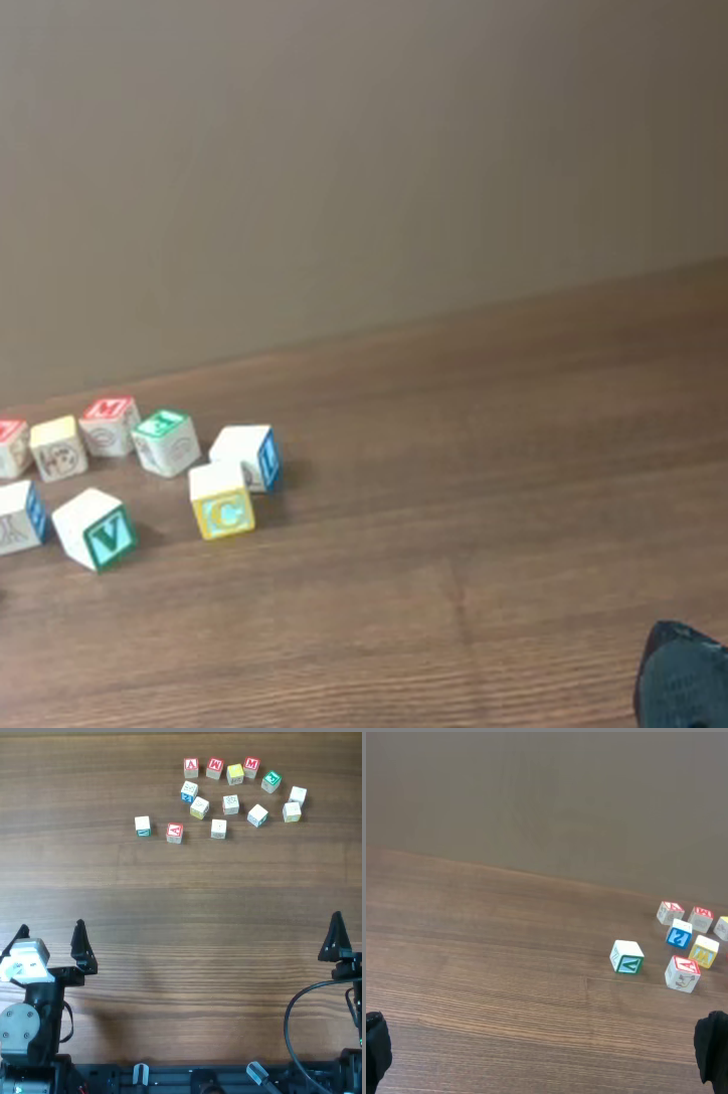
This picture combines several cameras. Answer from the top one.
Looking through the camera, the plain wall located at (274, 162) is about 0.57 m away.
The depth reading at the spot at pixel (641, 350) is 0.54 m.
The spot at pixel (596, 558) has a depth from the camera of 0.37 m.
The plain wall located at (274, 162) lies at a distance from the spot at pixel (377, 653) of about 0.37 m.
